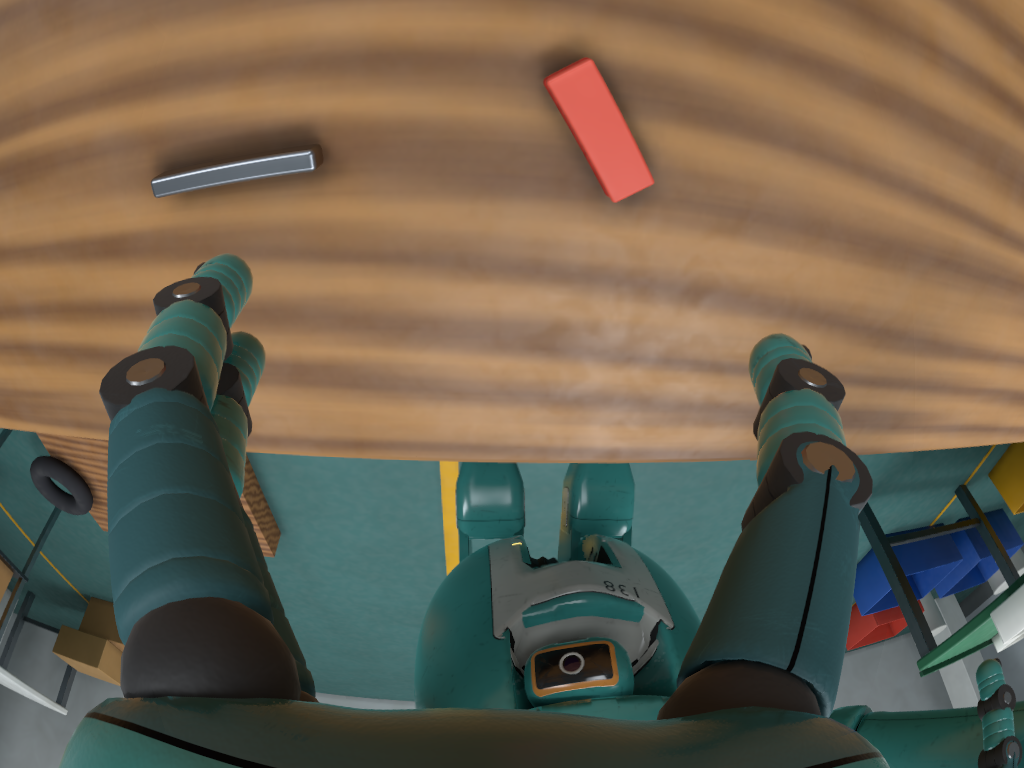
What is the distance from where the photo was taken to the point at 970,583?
2320 mm

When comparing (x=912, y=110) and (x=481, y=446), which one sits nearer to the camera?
(x=912, y=110)

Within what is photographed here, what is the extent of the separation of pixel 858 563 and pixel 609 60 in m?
3.14

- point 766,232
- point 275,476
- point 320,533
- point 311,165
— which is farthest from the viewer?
point 320,533

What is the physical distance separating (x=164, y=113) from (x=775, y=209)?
342 millimetres

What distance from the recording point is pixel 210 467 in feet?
0.19

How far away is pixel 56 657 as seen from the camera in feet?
9.54

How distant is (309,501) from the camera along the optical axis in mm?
1737

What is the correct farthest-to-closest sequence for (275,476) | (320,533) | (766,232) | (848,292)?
(320,533) → (275,476) → (848,292) → (766,232)

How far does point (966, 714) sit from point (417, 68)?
627 mm

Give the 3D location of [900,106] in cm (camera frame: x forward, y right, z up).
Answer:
(20.8, 22.7, 16.2)

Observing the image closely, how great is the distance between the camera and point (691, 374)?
33.0cm

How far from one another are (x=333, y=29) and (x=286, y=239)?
117 millimetres

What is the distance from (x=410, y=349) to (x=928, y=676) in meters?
5.91

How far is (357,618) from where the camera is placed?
236.5 cm

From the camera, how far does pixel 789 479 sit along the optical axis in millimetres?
77

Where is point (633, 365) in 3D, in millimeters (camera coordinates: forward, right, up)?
(323, 78, 12)

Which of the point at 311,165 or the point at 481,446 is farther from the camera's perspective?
the point at 481,446

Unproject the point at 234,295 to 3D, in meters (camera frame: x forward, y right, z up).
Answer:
(0.106, -0.065, 0.021)

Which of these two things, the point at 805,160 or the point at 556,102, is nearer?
the point at 556,102

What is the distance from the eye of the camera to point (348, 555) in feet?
6.46

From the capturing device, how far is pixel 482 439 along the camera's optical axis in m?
0.36
